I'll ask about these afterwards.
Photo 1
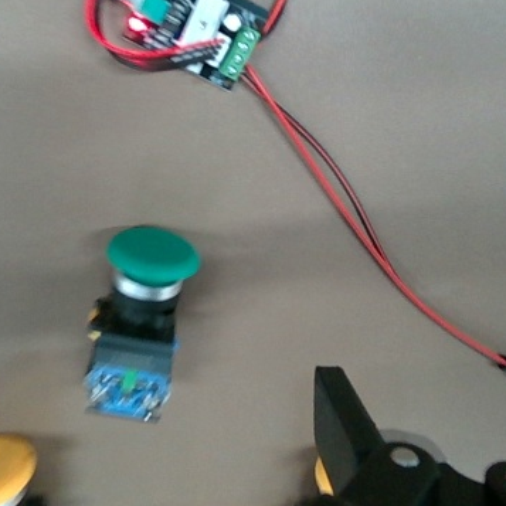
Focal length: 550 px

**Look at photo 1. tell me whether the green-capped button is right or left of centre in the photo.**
Left.

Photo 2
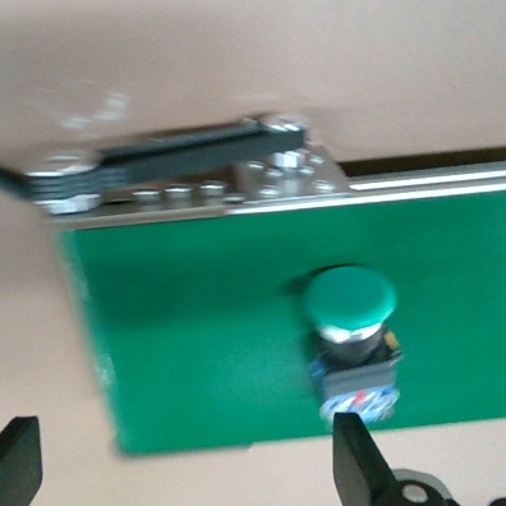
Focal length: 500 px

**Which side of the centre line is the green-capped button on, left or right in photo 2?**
Right.

